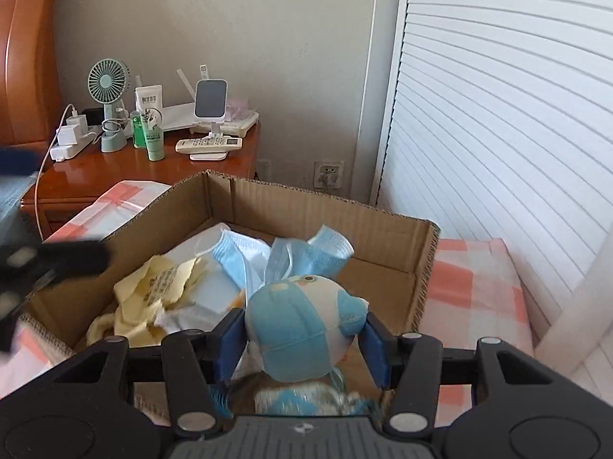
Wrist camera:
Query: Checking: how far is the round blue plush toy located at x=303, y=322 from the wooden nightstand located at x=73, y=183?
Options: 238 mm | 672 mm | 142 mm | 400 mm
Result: 672 mm
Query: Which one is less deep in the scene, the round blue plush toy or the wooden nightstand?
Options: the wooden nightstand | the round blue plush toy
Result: the round blue plush toy
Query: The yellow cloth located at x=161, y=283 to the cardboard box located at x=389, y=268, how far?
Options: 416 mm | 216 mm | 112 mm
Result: 216 mm
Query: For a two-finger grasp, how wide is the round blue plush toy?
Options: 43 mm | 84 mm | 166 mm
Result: 43 mm
